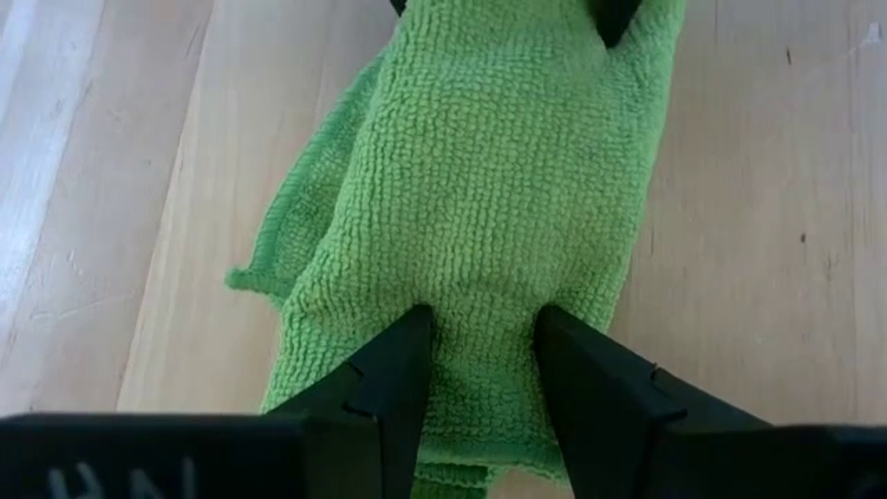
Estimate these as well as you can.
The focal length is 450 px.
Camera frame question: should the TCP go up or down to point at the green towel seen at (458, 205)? up
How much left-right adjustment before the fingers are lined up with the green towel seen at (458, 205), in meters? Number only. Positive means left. +0.008
